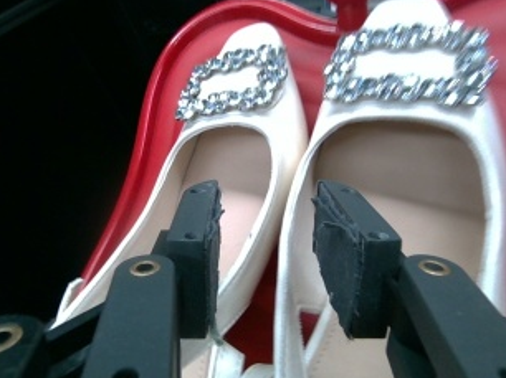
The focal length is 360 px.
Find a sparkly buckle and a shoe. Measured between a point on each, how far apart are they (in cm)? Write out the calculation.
Sparkly buckle: pixel (258, 96), depth ≈ 16.8 cm
Shoe: pixel (405, 142), depth ≈ 16.4 cm
Difference across the image ≈ 7.1 cm
Depth difference = 16.8 - 16.4 = 0.4 cm
Total distance = √(difference across the image² + depth difference²) = √(7.1² + 0.4²) = 7.1 cm
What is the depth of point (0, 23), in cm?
78.9
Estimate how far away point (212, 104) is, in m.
0.178
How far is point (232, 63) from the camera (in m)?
0.178
